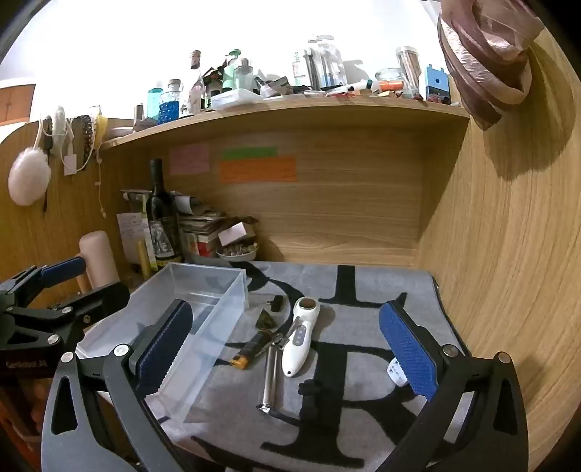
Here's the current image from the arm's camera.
Estimate the camera's range to point [379, 89]. Use cm. Number only.

26.5

How far is point [222, 169] from me, looking through this camera (cm)? Number only.

56.5

distance from camera to point [207, 342] (cm)? Number only.

24.6

Need to know how much deeper point [459, 293] is than point [384, 386]. Use cm. Number only.

6.3

Need depth of point [218, 141] from the camera. Use cm. Number only.

54.0

what depth is point [460, 253] at
Use cm. Number only.

29.2

